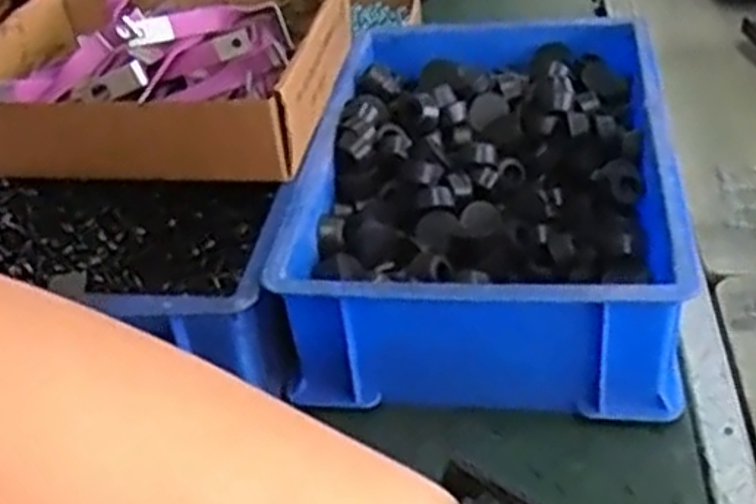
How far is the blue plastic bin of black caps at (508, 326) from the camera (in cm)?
58.7
